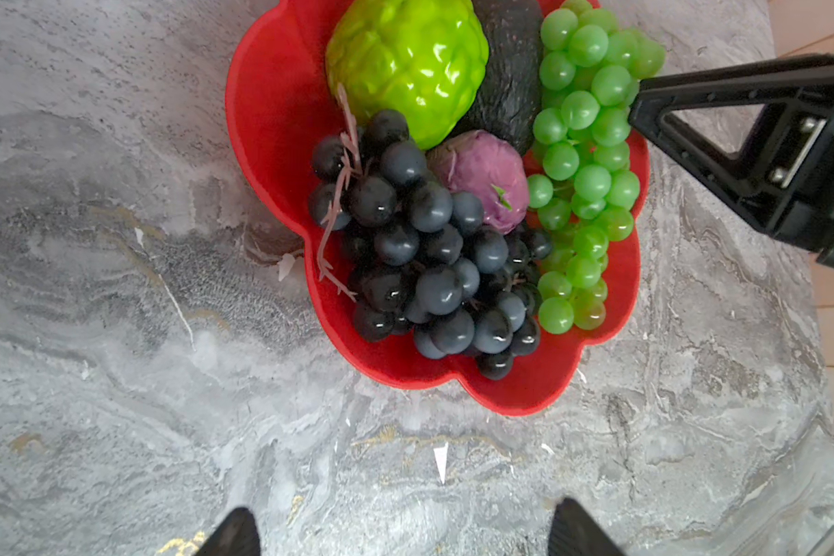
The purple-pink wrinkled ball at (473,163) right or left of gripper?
Right.
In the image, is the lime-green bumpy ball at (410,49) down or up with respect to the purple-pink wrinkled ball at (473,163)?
Up.
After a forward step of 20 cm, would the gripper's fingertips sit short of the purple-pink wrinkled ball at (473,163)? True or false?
False.
